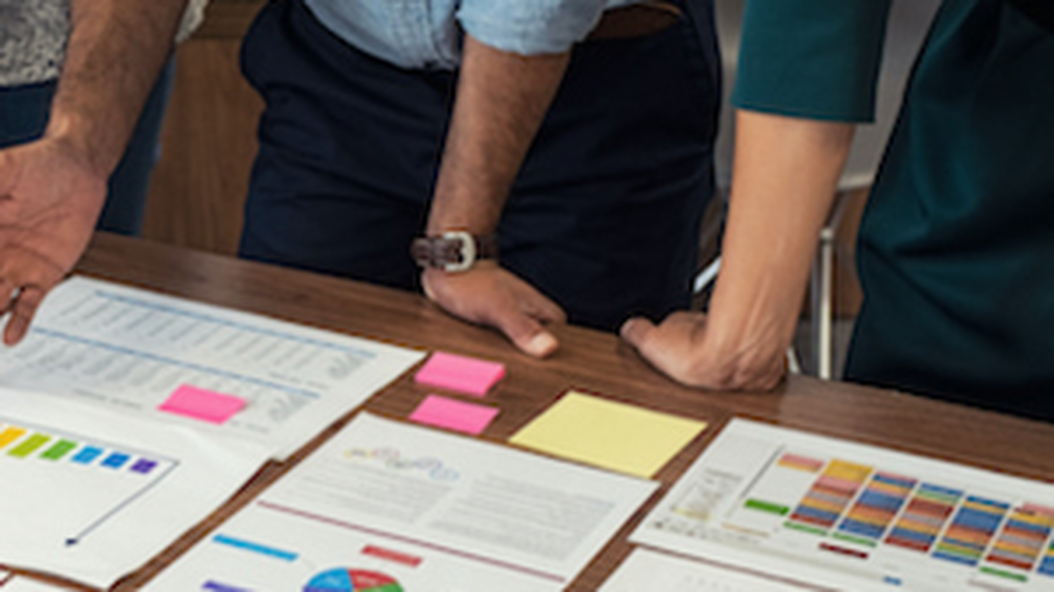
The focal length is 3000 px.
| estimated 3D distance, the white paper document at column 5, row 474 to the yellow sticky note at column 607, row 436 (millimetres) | 356 |
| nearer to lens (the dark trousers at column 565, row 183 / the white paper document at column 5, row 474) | white paper document |
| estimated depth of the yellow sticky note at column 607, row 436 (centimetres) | 177.0 |
